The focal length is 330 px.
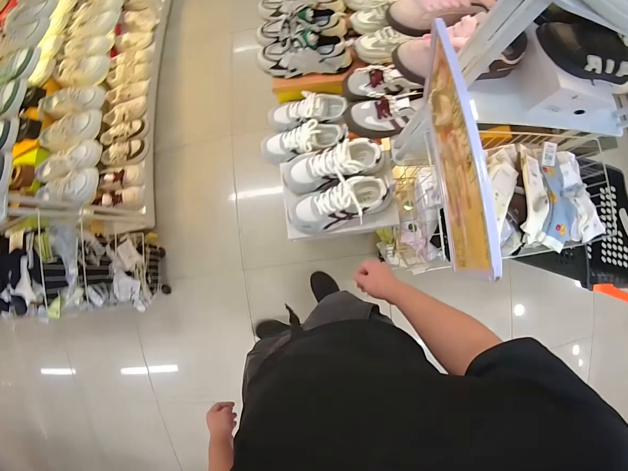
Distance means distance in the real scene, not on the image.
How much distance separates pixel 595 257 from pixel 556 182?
0.781m

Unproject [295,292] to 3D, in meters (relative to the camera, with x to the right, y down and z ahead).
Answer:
(-0.085, 0.250, 1.451)

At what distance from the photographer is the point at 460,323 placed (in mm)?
416

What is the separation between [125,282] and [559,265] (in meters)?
1.519

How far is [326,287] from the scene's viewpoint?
1431 millimetres

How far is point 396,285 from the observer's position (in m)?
0.557

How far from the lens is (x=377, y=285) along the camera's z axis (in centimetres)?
58.0

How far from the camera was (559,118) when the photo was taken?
1.579 ft

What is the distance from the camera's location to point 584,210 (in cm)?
62.0

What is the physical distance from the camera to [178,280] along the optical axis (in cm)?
161.6

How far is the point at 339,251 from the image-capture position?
1393 mm

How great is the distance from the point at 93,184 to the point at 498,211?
113.5 cm

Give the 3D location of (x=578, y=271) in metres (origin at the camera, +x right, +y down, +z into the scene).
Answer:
(0.808, 0.086, 0.763)

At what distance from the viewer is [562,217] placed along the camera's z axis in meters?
0.612

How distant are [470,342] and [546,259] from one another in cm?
63.4

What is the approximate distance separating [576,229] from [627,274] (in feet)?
2.064

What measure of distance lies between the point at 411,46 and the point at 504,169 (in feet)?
1.215

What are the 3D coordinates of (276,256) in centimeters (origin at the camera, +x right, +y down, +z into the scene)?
(-16.4, 8.8, 142.9)
